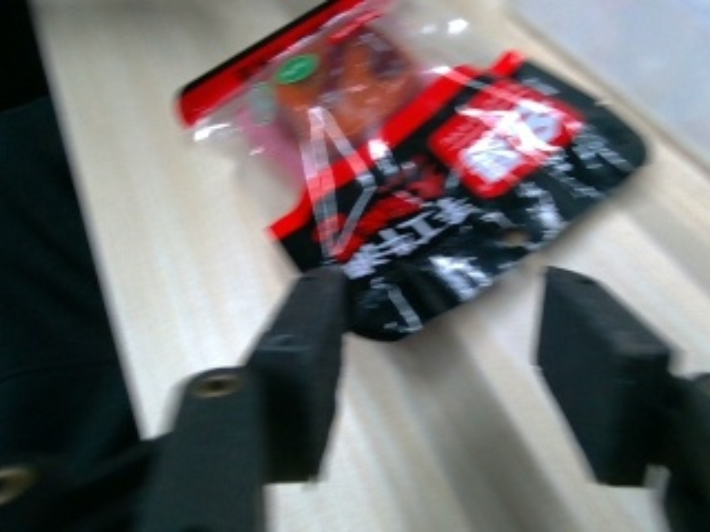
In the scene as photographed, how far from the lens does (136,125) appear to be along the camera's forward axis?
0.760ft

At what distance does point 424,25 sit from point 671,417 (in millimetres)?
205

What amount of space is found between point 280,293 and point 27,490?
11.3cm

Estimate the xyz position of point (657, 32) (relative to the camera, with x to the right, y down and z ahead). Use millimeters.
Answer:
(88, -68, 132)

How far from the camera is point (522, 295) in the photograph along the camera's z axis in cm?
14.5

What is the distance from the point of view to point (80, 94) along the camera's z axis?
255mm

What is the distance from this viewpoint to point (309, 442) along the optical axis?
7.3 centimetres

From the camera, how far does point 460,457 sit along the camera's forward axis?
127 millimetres

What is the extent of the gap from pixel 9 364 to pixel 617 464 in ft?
0.86

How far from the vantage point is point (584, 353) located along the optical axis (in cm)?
7.5

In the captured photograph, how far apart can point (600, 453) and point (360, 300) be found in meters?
0.09

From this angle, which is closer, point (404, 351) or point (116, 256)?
point (404, 351)

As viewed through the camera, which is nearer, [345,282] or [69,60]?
[345,282]

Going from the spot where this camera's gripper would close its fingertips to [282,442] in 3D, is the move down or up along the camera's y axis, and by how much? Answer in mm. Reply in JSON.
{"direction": "down", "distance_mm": 20}

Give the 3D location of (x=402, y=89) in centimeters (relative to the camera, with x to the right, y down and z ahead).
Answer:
(1.8, -6.4, 17.5)

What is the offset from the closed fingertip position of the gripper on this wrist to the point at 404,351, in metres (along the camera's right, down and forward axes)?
(-0.003, 0.019, 0.035)

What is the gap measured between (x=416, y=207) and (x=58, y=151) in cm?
25.2

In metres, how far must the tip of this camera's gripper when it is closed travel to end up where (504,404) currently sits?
0.04

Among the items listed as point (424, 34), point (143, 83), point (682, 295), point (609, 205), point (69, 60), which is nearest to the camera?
point (682, 295)

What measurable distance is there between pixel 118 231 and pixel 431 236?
12.8cm

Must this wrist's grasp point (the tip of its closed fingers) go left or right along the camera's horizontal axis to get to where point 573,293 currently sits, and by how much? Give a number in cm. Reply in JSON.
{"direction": "right", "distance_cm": 2.0}

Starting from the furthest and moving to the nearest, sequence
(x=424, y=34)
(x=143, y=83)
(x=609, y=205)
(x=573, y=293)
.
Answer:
(x=143, y=83)
(x=424, y=34)
(x=609, y=205)
(x=573, y=293)

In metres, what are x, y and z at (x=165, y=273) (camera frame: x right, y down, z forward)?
(-0.069, 0.003, 0.184)

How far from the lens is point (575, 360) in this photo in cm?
7.8

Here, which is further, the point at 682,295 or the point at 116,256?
the point at 116,256

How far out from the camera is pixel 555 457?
0.12 meters

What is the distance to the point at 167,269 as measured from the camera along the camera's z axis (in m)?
0.18
